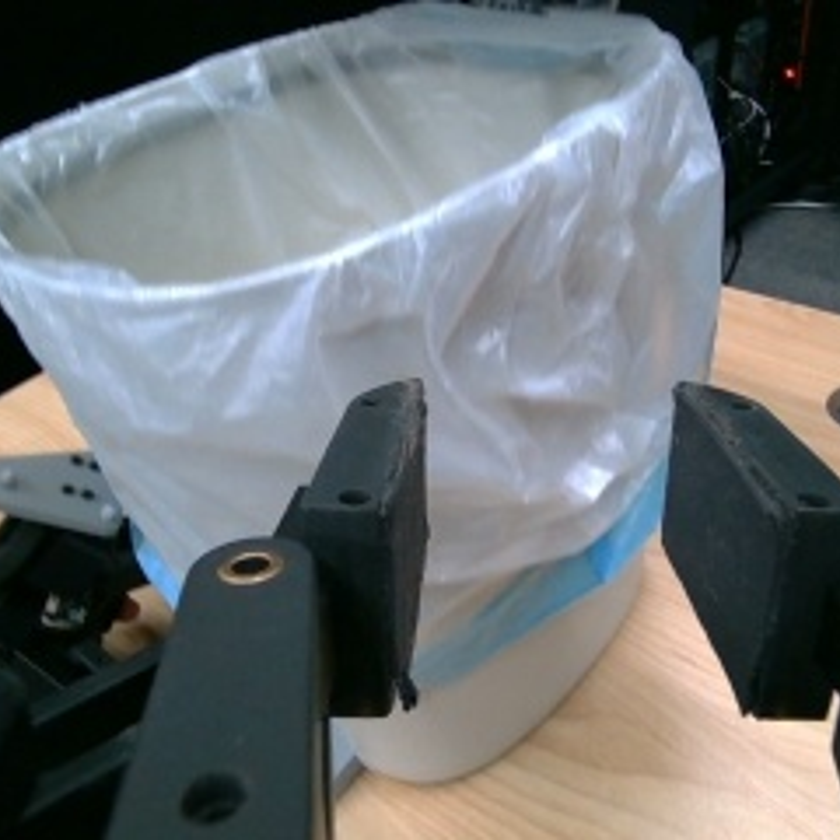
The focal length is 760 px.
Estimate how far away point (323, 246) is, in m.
0.353
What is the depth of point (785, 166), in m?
1.845
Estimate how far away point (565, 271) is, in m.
0.185
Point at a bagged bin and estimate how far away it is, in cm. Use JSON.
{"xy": [358, 316], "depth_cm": 15.5}
